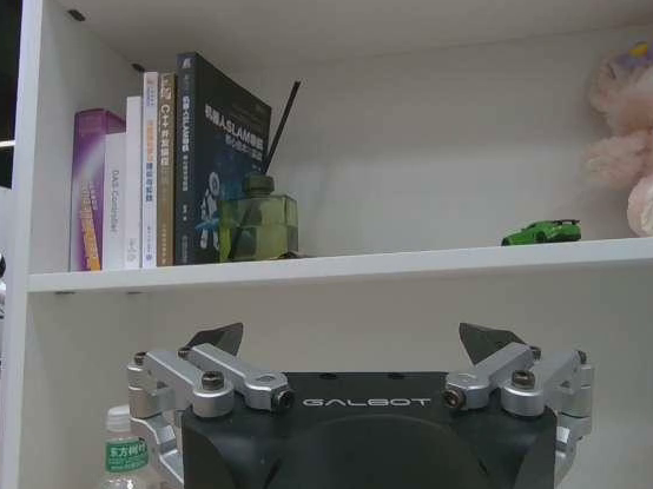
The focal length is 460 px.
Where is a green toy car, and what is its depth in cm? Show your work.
Position in the image: (560, 230)
Edge pixels: (513, 234), (580, 229)
Span in pixels = √((580 − 513)² + (234 − 229)²) = 67 px
Actual span ≈ 6.0 cm
Depth = focal length × actual span / span in pixels = 460 × 6.0 / 67 = 41.2 cm
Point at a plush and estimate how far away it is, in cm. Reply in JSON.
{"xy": [647, 90], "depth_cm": 54.7}
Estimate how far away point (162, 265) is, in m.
0.513
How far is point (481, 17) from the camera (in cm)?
61.2
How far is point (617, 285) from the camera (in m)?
0.602
